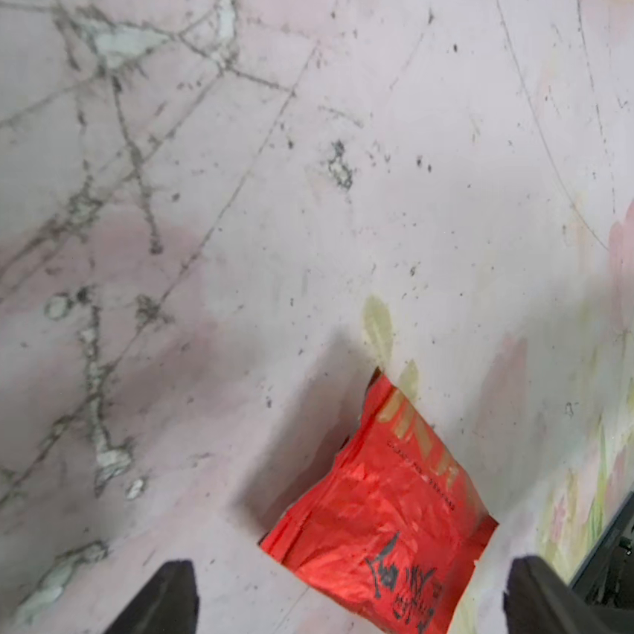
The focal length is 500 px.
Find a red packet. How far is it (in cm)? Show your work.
Position in the image: (384, 536)
Endpoints: (343, 606), (448, 451)
Size in the image = √((448 − 343)² + (606 − 451)²) = 187 px
Physical size ≈ 5.3 cm
Depth = focal length × physical size ÷ size in the image = 500 × 5.3 ÷ 187 = 14.2 cm
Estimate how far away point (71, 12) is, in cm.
8.8
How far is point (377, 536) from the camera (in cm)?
14.0
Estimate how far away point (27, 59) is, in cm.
8.4
